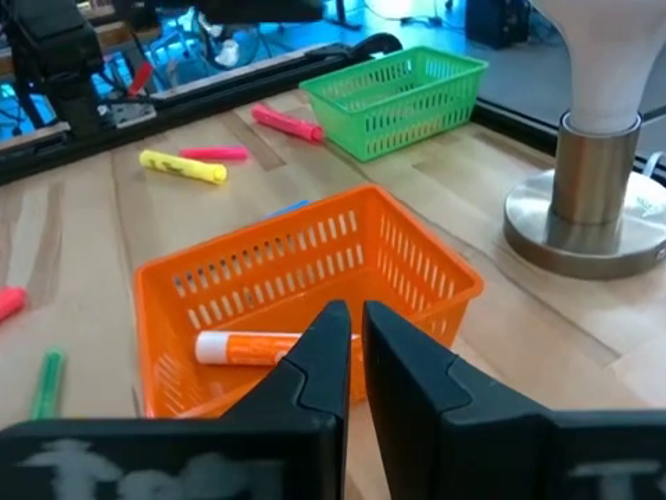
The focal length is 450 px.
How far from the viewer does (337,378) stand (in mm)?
69

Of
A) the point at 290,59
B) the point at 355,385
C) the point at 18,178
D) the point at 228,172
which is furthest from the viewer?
the point at 290,59

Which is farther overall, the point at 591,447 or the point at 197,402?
the point at 197,402

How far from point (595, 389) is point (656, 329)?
0.178 ft

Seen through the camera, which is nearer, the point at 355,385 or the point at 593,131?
the point at 355,385

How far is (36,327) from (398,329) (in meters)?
0.317

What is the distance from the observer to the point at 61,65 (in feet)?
1.581

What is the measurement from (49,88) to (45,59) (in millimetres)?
38

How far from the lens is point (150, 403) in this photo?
0.177 m

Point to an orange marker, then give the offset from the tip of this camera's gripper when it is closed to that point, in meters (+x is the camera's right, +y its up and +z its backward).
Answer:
[242, 346], offset (-0.057, -0.035, -0.137)

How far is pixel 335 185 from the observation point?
0.399m

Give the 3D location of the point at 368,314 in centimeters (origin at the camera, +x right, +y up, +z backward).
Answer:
(0.7, -1.4, -9.7)

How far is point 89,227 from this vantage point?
16.09 inches

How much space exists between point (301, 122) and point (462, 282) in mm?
326

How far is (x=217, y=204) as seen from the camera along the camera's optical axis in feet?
1.326

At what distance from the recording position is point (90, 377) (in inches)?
10.58

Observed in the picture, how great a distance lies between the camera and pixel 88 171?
20.06 inches

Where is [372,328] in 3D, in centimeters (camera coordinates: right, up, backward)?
(0.8, -1.6, -9.2)
